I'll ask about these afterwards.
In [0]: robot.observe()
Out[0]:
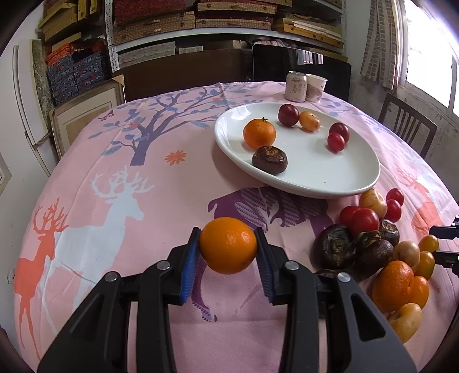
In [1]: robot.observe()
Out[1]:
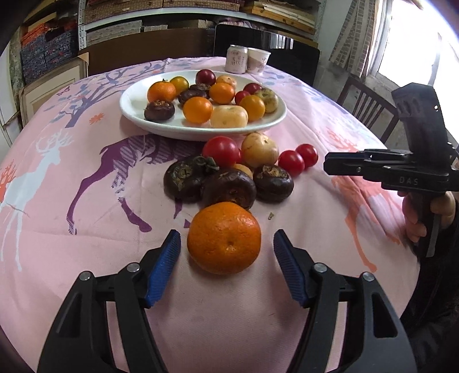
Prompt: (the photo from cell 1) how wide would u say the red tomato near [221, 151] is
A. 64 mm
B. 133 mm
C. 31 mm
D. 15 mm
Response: C. 31 mm

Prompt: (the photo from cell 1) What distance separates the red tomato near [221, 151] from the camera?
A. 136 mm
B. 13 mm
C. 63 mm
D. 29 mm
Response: A. 136 mm

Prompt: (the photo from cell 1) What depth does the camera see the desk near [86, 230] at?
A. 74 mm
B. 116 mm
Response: B. 116 mm

